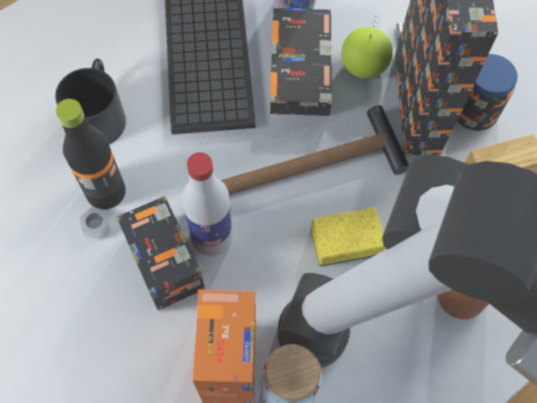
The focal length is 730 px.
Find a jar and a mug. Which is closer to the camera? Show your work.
Jar: pixel (489, 94), depth ≈ 104.1 cm
Mug: pixel (95, 98), depth ≈ 114.6 cm
Compare the depths: 104.1 < 114.6
Closer to the camera: jar
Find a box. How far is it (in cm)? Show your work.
Location: (225, 346)
Opposite edges: (195, 345), (255, 347)
Size in pixels = √((255 − 195)² + (347 − 345)²) = 60 px
Physical size ≈ 6.9 cm
Distance from the camera = focal length × physical size / size in pixels = 730 × 6.9 / 60 = 84.0 cm
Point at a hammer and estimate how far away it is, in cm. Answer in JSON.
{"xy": [329, 156], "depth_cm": 108.6}
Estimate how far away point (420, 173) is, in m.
0.651
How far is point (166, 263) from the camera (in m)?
0.959
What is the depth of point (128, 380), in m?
0.972
